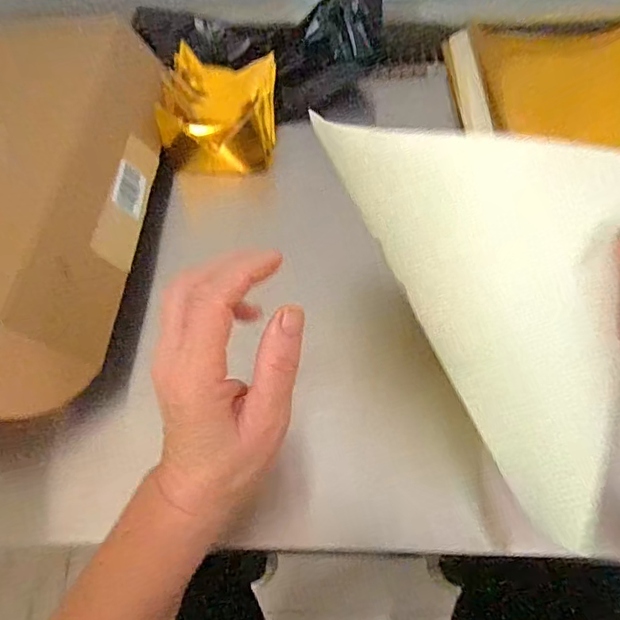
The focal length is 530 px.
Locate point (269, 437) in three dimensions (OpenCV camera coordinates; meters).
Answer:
(-0.021, 0.065, 0.264)

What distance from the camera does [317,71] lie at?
1.948 feet

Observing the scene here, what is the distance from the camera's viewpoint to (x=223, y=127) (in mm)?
516

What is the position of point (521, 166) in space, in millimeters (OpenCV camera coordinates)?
(105, -71, 269)

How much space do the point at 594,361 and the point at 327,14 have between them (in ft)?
1.530

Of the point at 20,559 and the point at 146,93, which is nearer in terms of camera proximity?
the point at 146,93

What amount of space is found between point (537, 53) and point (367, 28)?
18.9 centimetres

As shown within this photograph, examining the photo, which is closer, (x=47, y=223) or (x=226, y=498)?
(x=226, y=498)

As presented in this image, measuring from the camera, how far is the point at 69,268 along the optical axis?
39.5 cm

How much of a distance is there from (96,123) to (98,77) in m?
0.059

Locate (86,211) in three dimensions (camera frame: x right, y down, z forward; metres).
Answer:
(-0.181, -0.079, 0.425)

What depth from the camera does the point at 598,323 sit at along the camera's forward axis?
27.3cm

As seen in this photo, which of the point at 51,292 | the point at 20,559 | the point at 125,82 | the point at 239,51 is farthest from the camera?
the point at 20,559

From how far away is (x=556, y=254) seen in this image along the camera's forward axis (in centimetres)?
27.4

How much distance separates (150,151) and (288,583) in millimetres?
746

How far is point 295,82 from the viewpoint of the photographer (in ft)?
1.963

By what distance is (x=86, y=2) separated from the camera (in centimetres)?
74.0

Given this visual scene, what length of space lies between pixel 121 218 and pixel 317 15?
0.314m

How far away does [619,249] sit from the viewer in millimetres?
268

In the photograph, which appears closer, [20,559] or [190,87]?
[190,87]

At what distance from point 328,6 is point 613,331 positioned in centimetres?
46.2

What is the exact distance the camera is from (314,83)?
59.8 centimetres

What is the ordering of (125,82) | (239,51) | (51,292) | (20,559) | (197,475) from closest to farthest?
(197,475) → (51,292) → (125,82) → (239,51) → (20,559)
